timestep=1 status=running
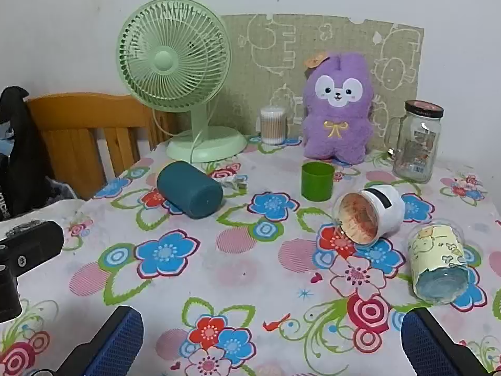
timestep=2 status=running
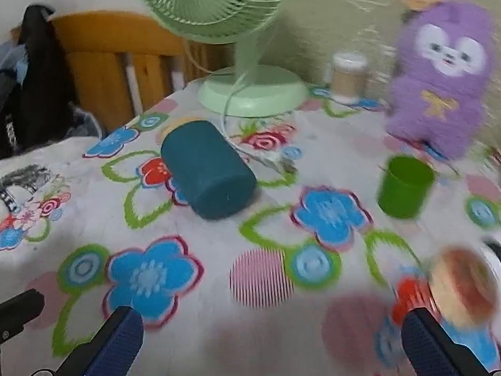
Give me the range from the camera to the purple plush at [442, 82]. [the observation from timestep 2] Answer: 337 mm.
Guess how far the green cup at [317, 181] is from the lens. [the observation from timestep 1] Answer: Around 482 mm.
